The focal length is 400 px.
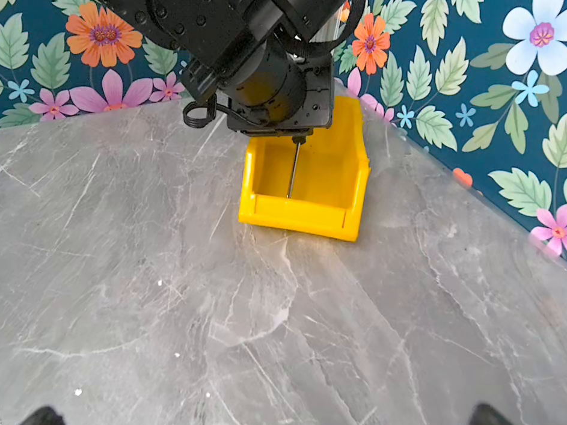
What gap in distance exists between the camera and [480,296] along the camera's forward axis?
415 millimetres

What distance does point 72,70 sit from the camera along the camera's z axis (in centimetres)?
56.3

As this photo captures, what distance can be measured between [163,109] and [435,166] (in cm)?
38.7

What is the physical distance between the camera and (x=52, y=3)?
506 mm

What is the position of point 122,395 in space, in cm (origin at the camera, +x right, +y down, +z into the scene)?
(-11.9, 12.6, 29.6)

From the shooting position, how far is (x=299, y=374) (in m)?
0.328

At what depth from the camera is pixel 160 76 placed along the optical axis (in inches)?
24.89

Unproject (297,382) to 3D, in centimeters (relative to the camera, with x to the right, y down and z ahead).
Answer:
(1.0, 12.4, 32.4)

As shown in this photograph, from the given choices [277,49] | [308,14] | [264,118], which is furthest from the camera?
[264,118]

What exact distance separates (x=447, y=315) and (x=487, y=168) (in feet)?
0.755

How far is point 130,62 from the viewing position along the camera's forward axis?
1.962 feet

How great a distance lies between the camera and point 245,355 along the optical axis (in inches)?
13.06

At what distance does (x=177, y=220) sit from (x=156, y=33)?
0.235m

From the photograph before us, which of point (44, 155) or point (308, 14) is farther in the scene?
point (44, 155)

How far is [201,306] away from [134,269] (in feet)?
0.246

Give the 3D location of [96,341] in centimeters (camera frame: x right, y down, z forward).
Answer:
(-15.1, 9.7, 32.1)

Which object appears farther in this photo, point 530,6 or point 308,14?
point 530,6

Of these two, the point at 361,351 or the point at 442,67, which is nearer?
the point at 361,351

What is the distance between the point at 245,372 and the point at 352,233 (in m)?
0.155

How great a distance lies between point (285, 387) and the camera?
1.047 ft

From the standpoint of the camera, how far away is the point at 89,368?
12.02 inches

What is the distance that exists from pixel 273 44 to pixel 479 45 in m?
0.348

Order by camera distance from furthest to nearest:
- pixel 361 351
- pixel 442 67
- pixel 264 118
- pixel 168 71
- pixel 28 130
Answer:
1. pixel 168 71
2. pixel 442 67
3. pixel 28 130
4. pixel 361 351
5. pixel 264 118
